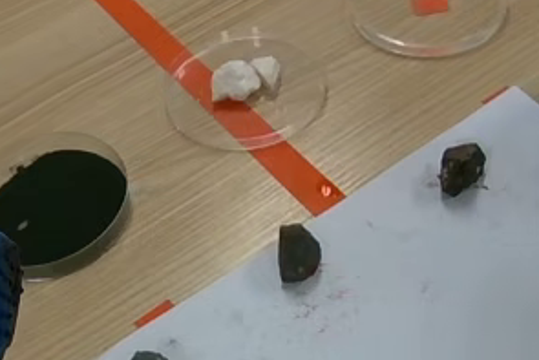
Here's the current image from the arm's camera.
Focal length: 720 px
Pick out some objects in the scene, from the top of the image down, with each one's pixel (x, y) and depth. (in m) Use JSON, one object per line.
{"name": "white rock", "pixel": [269, 70], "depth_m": 0.399}
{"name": "white rock", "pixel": [232, 79], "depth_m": 0.395}
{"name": "petri dish", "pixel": [267, 119], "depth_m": 0.394}
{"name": "dark rock", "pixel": [463, 165], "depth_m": 0.335}
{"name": "dark rock", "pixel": [298, 251], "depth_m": 0.321}

